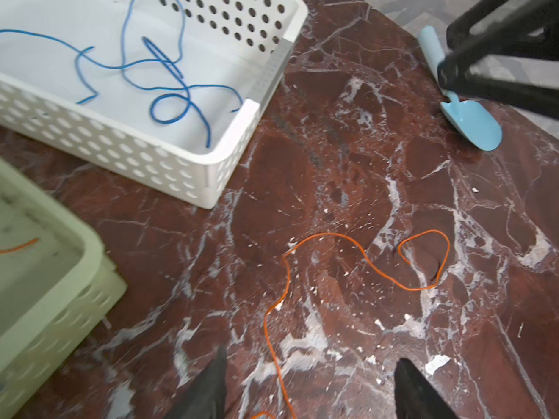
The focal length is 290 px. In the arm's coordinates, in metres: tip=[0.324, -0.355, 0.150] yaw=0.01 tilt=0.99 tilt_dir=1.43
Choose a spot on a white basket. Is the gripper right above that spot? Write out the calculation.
White basket: at (126, 153)
Going straight down, the gripper lands at: (266, 380)
Gap right in the image ≈ -0.116 m
Gap up in the image ≈ 0.134 m
Image right, in the arm's axes = (cos(yaw), sin(yaw)) = (cos(0.01), sin(0.01)) = (1.000, 0.010)
Image up, in the arm's axes = (-sin(yaw), cos(yaw)) = (-0.010, 1.000)
Move = gap right · image right + gap up · image up = -0.116 · (1.000, 0.010) + 0.134 · (-0.010, 1.000) = (-0.117, 0.133) m
New position = tip + move = (0.324, -0.355) + (-0.117, 0.133) = (0.207, -0.222) m
Length of the move = √((-0.117)² + 0.133²) = 0.177 m
Lined up (within 0.02 m)? 0.177 ≥ 0.02, so no
